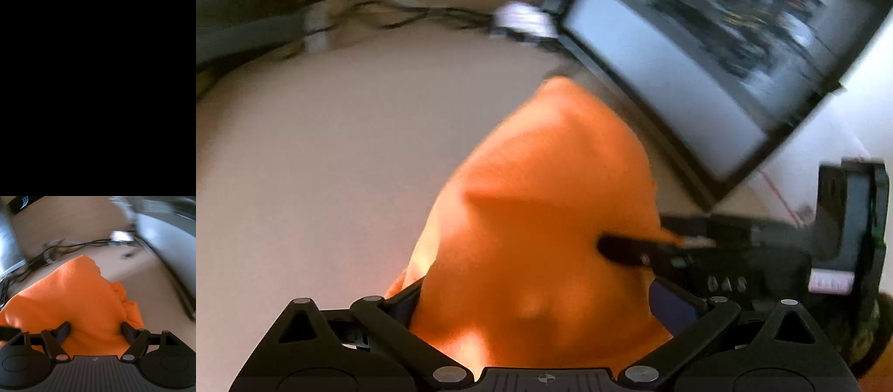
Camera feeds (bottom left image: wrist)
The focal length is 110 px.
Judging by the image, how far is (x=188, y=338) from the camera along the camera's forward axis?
0.13 meters

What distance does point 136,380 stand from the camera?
0.04 metres

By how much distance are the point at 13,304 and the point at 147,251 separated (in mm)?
369

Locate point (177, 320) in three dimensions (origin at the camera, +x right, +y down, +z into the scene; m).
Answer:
(0.136, 0.044, 0.154)

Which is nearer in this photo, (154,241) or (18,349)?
(18,349)

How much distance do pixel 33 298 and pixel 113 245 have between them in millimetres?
350

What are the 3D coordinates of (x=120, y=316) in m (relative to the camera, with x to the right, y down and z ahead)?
(0.028, 0.027, 0.136)

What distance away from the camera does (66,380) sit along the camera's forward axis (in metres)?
0.04

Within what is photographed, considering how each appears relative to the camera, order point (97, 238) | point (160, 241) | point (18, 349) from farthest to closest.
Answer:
1. point (97, 238)
2. point (160, 241)
3. point (18, 349)

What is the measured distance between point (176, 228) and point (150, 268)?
13.8 cm

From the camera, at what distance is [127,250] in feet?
1.16

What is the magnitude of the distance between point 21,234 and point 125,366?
1.801 ft

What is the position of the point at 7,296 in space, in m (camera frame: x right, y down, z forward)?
(-0.379, 0.006, 0.360)

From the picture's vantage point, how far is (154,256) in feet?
0.91

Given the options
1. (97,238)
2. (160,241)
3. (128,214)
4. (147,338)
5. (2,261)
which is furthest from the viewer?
(97,238)

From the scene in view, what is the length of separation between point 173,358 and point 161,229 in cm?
24.5

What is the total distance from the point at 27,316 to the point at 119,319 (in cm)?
12.3

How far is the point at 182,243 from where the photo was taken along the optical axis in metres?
0.13

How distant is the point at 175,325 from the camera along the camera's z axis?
15.0cm

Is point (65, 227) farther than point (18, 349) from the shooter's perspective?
Yes

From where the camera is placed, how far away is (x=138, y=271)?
267mm

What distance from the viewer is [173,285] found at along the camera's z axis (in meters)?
0.20

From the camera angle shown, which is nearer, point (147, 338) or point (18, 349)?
point (18, 349)
